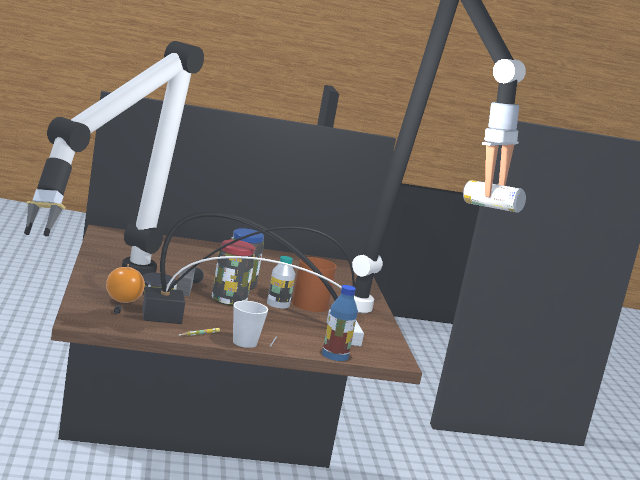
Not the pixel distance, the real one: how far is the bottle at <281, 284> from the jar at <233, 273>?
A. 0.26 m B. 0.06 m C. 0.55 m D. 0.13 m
D
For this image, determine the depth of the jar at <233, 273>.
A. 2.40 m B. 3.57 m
A
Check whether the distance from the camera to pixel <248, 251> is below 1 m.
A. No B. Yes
A
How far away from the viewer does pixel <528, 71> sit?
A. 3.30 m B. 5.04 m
B
